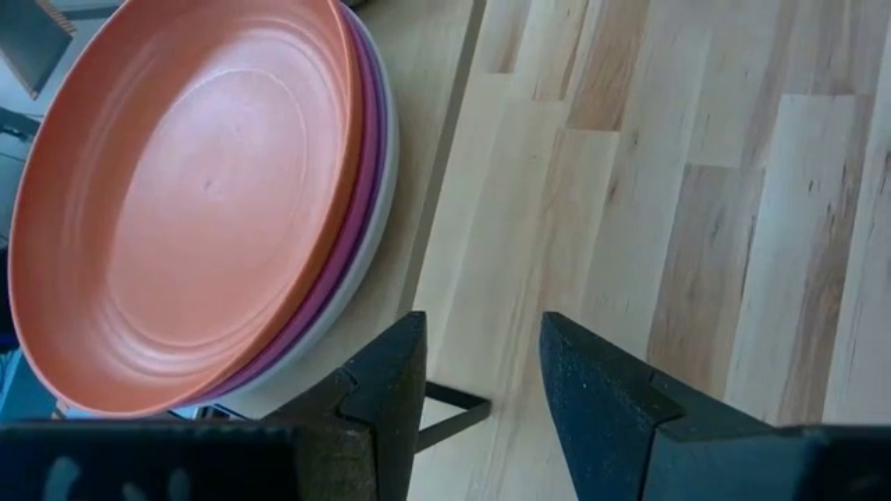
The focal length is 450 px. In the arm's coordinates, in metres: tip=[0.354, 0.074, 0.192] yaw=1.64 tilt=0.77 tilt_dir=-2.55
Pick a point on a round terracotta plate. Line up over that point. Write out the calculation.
Round terracotta plate: pixel (190, 176)
Spot straight below the gripper: (606, 369)
Gap right in the picture ≈ -0.156 m
Gap up in the picture ≈ 0.084 m
Picture right, in the arm's axes = (cos(yaw), sin(yaw)) = (cos(1.64), sin(1.64)) = (-0.069, 0.998)
Picture up, in the arm's axes = (-sin(yaw), cos(yaw)) = (-0.998, -0.069)
Move = gap right × picture right + gap up × picture up = -0.156 × (-0.069, 0.998) + 0.084 × (-0.998, -0.069) = (-0.073, -0.161) m
Goal = tip + move = (0.354, 0.074) + (-0.073, -0.161) = (0.281, -0.087) m
Length of the move = √((-0.073)² + (-0.161)²) = 0.177 m
Lined up to begin with (within 0.02 m)? 0.177 ≥ 0.02, so no
